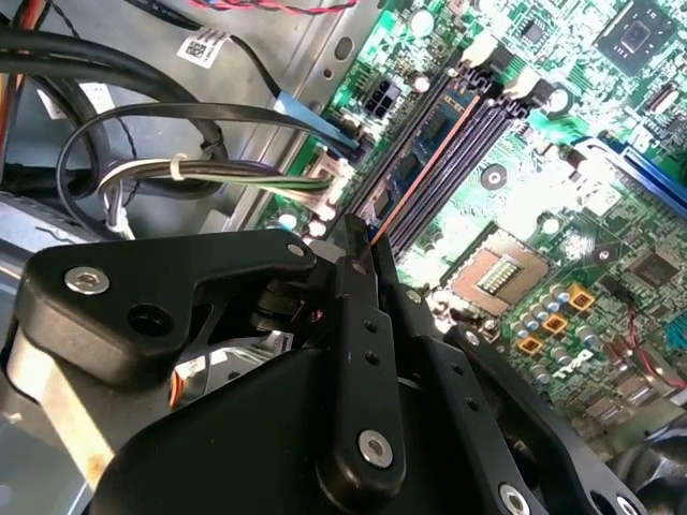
Range to pixel <483, 485>? -> Around 6.3 centimetres
how far pixel <350, 473> from pixel <488, 398> -> Around 5.8 centimetres
How far is pixel <430, 179> from where the picture was taken? -> Around 18.8 centimetres
Next: depth of pixel <578, 361> minus depth of pixel <350, 473>. -> Around 19.5 centimetres
Report the depth value at pixel <180, 120>. -> Around 19.4 centimetres
closer to camera: pixel <488, 398> or pixel <62, 208>? -> Pixel <488, 398>
